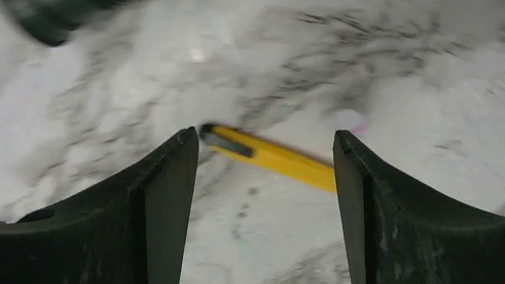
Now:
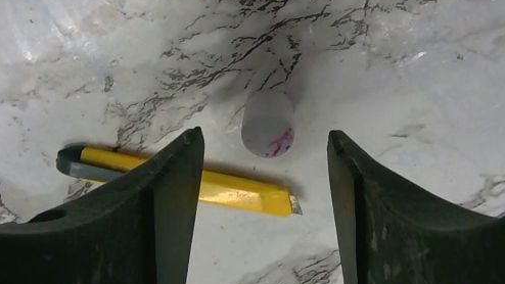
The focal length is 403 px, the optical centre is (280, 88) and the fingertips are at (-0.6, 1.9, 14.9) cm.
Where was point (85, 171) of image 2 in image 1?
[217, 141]
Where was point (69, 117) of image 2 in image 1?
[210, 103]
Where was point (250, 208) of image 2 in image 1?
[327, 188]
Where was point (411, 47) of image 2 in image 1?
[454, 80]
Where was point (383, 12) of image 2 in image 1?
[435, 53]
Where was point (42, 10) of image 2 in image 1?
[212, 30]
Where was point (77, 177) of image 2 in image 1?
[209, 145]
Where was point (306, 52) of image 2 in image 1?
[379, 75]
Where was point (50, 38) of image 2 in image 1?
[212, 48]
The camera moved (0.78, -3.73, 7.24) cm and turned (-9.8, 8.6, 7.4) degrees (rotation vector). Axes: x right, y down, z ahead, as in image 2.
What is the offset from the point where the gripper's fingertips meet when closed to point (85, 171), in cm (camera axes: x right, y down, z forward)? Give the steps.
In image 1: (217, 141)
Lens distortion: small
With the camera's turn undone = (217, 141) rotated by (9.8, -8.6, -7.4) degrees = (157, 84)
Shift in y = 84 - 171 = -87 px
Pixels from centre = 84 - 88 = -4 px
Depth = (focal length * move down - pixels from centre * move ahead) / shift = (403 * (-3.73) - (-4) * 7.24) / (-87) = (-1503.19 - (-28.96)) / (-87) = -1474.23 / (-87) = 16.9 cm
Right of the camera = (x - centre x) * depth / focal length = (85 - 280) * 16.9 / 403 = -8.2 cm
Down from the camera = (y - centre y) * depth / focal length = (171 - 88) * 16.9 / 403 = 3.5 cm
From the fingertips = (right, down, depth) - fingertips = (-8.2, 3.5, 16.9) - (-0.6, 1.9, 14.9) = (-7.6, 1.6, 2.0) cm
Would closing now pinch that exact spot? no
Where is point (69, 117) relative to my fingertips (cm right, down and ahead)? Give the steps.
In image 1: (210, 103)
Lens distortion: small
With the camera's turn undone = (210, 103) rotated by (9.8, -8.6, -7.4) degrees = (143, 46)
Shift in x = 143 - 69 = 74 px
Pixels from centre = 143 - 280 = -137 px
Depth = (focal length * move right - pixels from centre * move ahead) / shift = (403 * 0.78 - (-137) * 7.24) / 74 = (314.34 - (-991.88)) / 74 = 1306.22 / 74 = 17.7 cm
Right of the camera = (x - centre x) * depth / focal length = (69 - 280) * 17.7 / 403 = -9.3 cm
Down from the camera = (y - centre y) * depth / focal length = (117 - 88) * 17.7 / 403 = 1.3 cm
From the fingertips = (right, down, depth) - fingertips = (-9.3, 1.3, 17.7) - (-0.6, 1.9, 14.9) = (-8.7, -0.6, 2.8) cm
Would closing now pinch that exact spot? no
